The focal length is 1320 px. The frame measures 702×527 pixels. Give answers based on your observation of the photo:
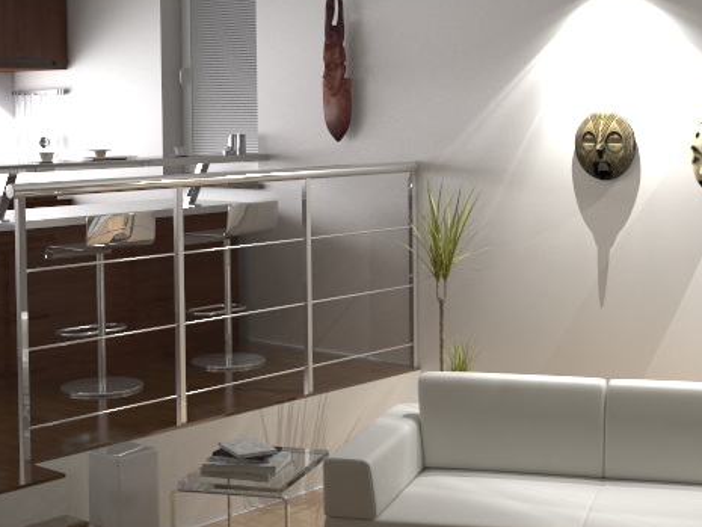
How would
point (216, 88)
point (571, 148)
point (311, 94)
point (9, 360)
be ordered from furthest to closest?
point (216, 88)
point (311, 94)
point (9, 360)
point (571, 148)

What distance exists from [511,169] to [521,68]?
49 cm

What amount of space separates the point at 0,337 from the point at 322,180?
1.84 metres

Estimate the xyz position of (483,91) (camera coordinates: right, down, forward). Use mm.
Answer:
(644, -834, 6339)

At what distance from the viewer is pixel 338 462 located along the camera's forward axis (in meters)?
4.58

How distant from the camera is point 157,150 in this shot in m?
8.07

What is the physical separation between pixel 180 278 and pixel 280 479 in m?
1.06

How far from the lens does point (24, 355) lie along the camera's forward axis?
510 centimetres

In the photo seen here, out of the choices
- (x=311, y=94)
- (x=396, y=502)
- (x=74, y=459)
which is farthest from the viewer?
(x=311, y=94)

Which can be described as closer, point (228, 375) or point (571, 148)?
point (571, 148)

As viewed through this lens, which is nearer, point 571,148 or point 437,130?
point 571,148

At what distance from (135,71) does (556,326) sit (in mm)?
3366

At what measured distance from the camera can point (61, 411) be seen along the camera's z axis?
5962 mm

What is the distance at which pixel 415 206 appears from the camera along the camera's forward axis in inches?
264

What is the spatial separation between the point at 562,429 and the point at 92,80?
4.62 m

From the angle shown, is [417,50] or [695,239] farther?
[417,50]

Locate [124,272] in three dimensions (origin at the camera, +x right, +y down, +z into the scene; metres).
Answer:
(-1.17, 0.04, 6.98)

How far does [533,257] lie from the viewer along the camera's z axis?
6233 millimetres

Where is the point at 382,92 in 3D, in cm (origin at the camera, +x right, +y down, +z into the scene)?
(16, -88, 678)

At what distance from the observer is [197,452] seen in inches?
226

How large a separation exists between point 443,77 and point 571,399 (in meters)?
2.13

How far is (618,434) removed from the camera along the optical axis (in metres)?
4.90

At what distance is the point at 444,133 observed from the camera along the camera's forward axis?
6530 millimetres
